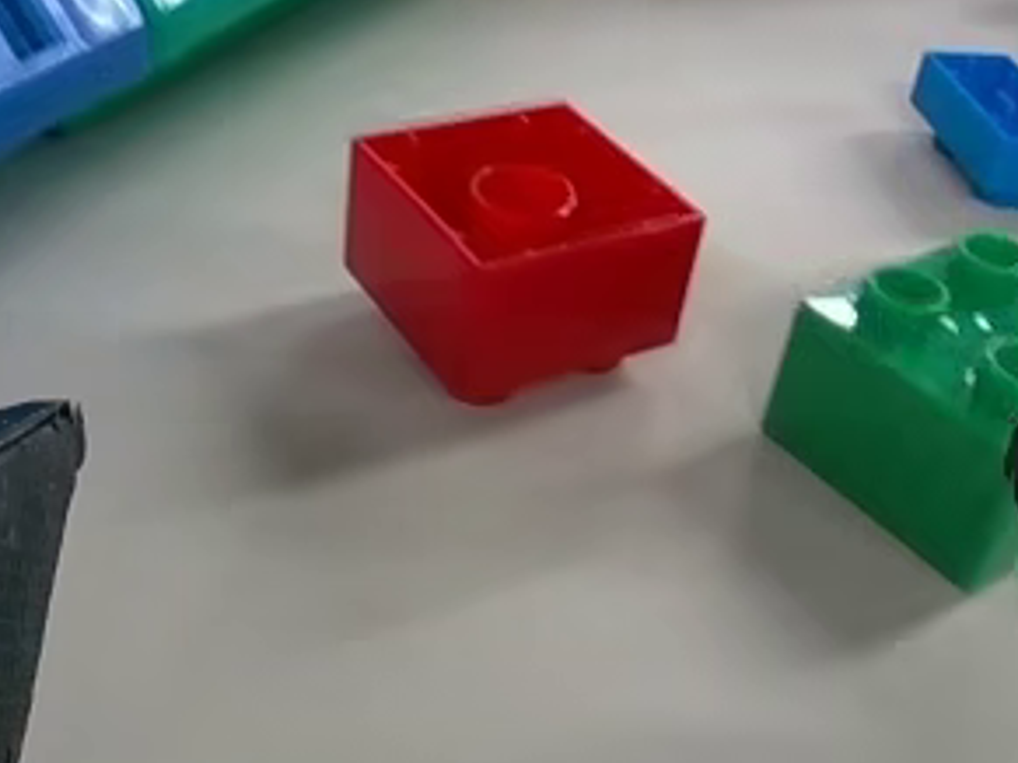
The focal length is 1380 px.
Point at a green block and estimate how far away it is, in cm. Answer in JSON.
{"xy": [911, 376], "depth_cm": 15.1}
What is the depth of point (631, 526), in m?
0.156
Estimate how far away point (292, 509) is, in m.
0.152
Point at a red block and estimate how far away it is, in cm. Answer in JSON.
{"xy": [529, 260], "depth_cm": 15.6}
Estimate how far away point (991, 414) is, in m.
0.147
